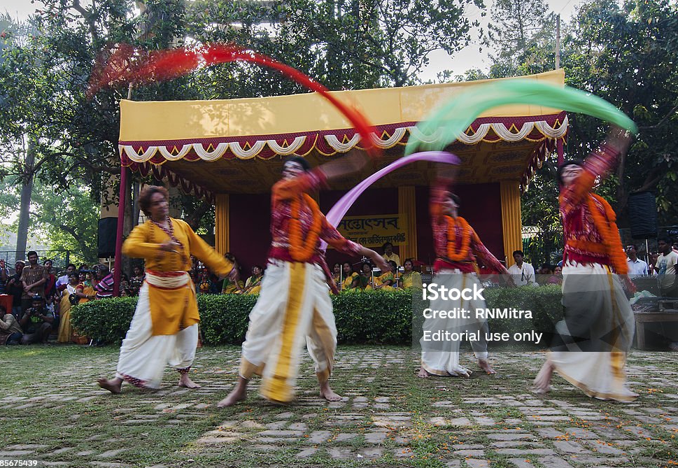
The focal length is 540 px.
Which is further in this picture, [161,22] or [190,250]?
[161,22]

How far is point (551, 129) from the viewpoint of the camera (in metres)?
8.89

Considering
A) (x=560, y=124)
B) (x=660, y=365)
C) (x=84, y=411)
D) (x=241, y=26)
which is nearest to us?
(x=84, y=411)

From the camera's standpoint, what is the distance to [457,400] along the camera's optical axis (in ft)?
13.3

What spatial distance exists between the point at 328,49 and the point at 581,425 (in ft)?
47.3

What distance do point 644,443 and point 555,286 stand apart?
604 cm

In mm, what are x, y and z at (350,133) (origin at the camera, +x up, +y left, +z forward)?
(1778, -200, 9628)

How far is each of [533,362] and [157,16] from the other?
536 inches

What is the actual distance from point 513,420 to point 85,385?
13.1 ft

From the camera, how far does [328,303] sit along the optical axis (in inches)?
166

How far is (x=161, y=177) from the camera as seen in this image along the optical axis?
11914 mm

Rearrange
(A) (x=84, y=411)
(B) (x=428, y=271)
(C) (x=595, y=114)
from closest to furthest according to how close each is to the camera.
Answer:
(A) (x=84, y=411) → (C) (x=595, y=114) → (B) (x=428, y=271)

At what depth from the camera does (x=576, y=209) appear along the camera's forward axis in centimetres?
421

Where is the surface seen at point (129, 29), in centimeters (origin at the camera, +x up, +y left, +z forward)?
(553, 568, 1468)

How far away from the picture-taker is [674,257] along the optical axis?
9.46 m

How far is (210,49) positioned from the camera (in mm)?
14426

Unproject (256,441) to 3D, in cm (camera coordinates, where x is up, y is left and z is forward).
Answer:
(-111, 44, 290)

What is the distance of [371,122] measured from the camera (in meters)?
9.61

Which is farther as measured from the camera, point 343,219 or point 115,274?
point 343,219

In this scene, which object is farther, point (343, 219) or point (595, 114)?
point (343, 219)

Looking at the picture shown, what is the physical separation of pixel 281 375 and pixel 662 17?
15850 millimetres

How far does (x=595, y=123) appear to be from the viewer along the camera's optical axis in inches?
643

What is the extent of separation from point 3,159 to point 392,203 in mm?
12012
